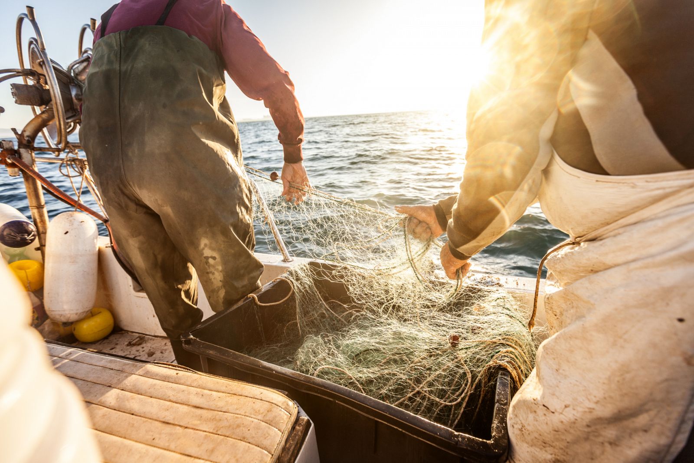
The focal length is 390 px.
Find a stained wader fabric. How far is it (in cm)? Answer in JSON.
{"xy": [171, 170], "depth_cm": 109.7}
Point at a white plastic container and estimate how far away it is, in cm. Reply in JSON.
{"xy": [70, 267], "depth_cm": 177.8}
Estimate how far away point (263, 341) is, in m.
1.521
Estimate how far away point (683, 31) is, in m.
0.676
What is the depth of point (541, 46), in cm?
74.6
